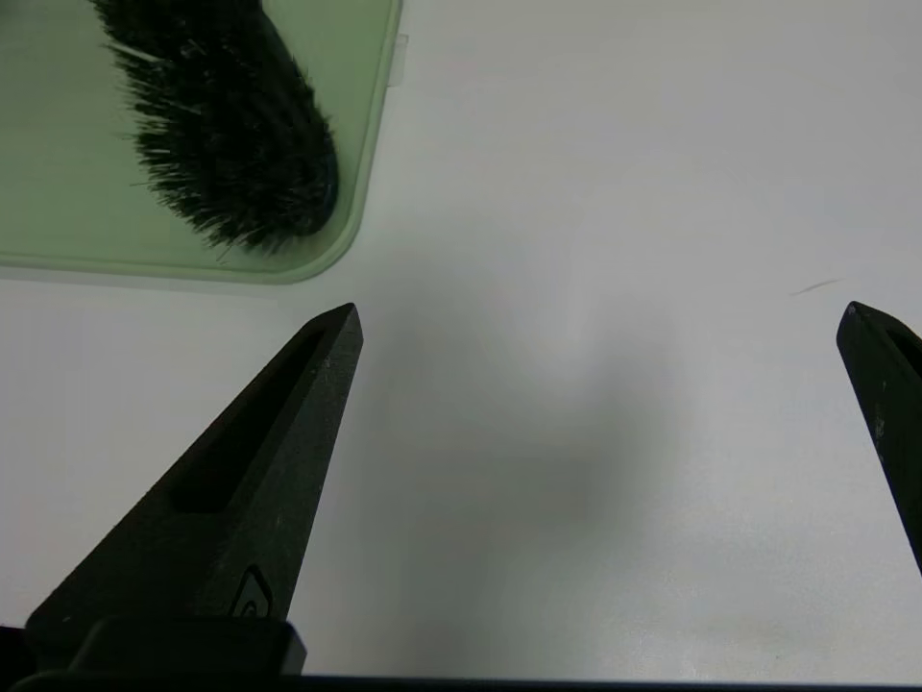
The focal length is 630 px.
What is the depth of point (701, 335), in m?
0.262
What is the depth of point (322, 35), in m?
0.306
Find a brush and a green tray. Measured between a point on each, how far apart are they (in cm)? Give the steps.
Brush: at (233, 142), depth ≈ 21.6 cm
Green tray: at (41, 203), depth ≈ 28.5 cm
Gap across the image ≈ 12.4 cm
Depth gap = 28.5 - 21.6 = 6.9 cm
Straight-line distance = √(gap across the image² + depth gap²) = √(12.4² + 6.9²) = 14.2 cm
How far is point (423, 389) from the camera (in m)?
0.259
